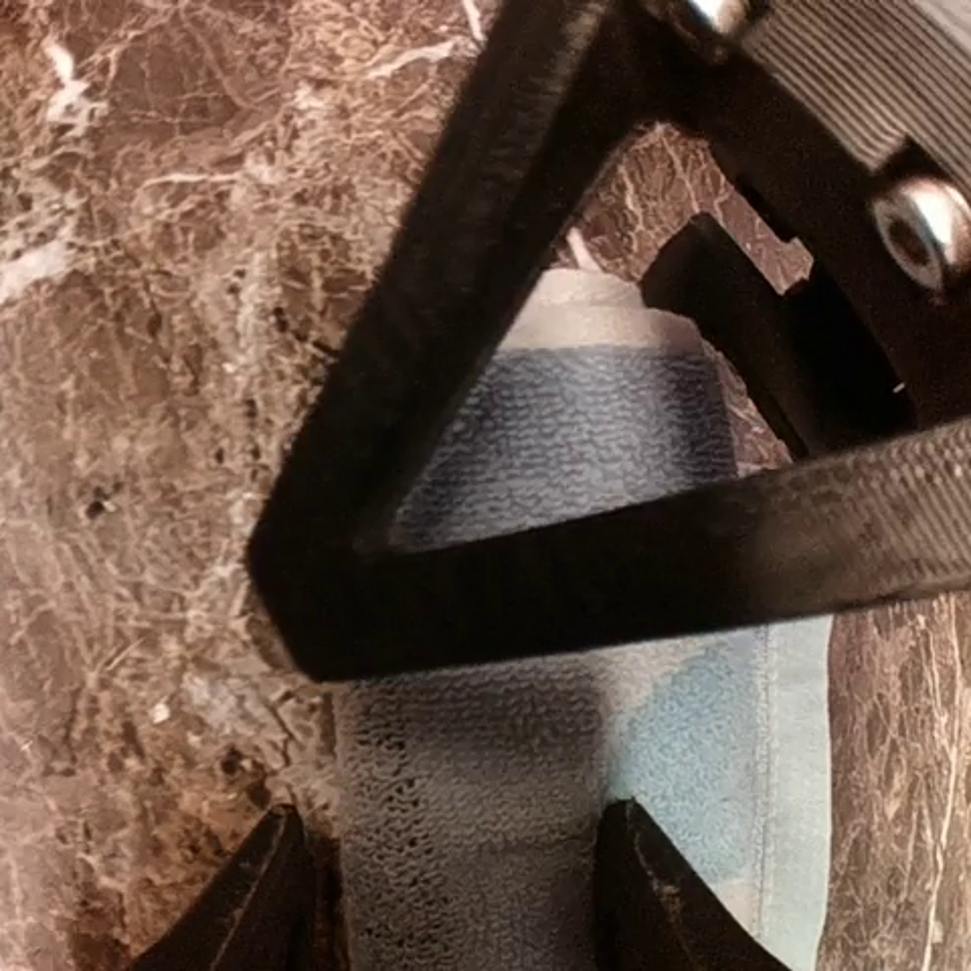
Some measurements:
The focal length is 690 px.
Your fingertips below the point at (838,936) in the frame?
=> no
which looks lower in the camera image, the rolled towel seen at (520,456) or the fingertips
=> the fingertips
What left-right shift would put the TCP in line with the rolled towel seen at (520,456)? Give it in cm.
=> 1 centimeter to the right
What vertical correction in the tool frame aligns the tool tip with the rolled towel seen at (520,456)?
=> up by 4.9 cm
